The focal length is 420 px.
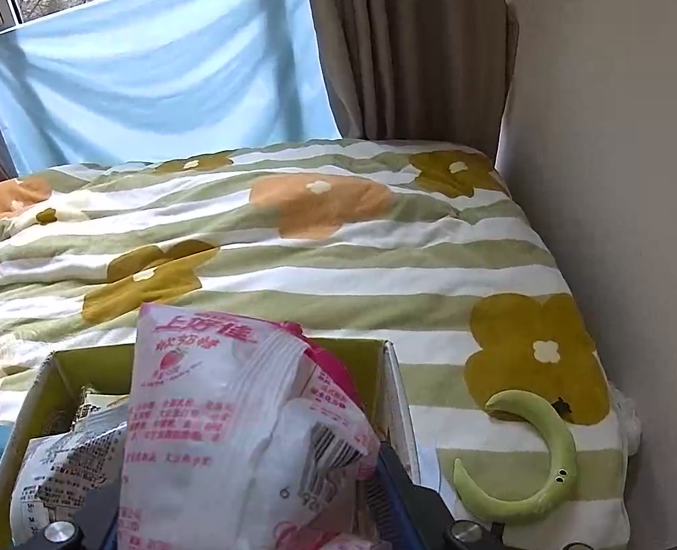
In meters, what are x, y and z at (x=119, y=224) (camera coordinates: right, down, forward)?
(-0.496, -0.131, 0.863)

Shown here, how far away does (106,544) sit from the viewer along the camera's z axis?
0.189 feet

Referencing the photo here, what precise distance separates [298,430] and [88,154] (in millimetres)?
1567

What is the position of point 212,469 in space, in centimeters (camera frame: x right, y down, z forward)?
(-2.3, 3.6, 6.9)

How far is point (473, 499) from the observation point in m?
0.426

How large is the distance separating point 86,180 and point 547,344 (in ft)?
4.102

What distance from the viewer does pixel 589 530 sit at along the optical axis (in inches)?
15.47

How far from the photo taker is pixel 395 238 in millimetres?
801

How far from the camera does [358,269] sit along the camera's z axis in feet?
2.440

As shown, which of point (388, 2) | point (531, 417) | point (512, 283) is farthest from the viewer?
point (388, 2)

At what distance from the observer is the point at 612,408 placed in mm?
520

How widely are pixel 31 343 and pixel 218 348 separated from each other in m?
0.787

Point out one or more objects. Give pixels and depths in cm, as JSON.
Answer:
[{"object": "pink-and-white snack packet", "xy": [232, 445], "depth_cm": 7.3}]

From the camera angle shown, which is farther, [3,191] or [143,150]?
[143,150]

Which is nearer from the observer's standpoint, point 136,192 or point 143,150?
point 136,192

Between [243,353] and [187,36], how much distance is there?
52.94 inches

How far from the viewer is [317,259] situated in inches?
30.01

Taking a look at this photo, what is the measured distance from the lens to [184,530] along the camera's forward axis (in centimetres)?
6.1
